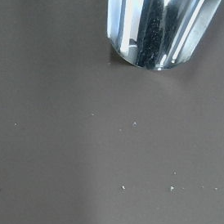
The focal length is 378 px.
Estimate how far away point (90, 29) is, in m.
0.313
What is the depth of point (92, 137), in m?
0.319
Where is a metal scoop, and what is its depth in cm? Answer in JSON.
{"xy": [168, 1], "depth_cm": 28.8}
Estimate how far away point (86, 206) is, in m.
0.323
